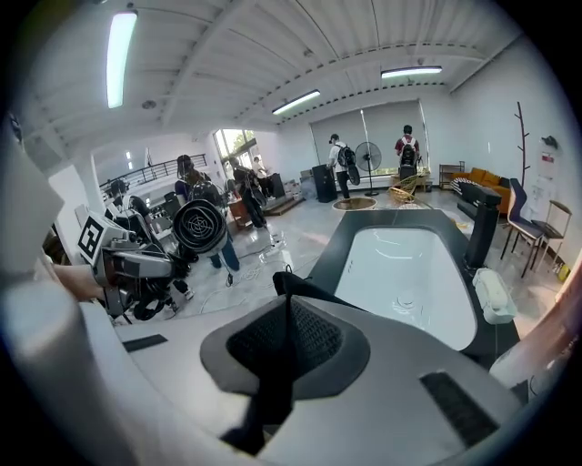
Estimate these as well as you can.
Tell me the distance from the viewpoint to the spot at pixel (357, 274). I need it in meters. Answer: The camera is 0.34m from the spot at pixel (357, 274).
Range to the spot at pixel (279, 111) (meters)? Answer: About 2.71m from the camera.
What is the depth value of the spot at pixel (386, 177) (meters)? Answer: It's roughly 3.44m from the lens.
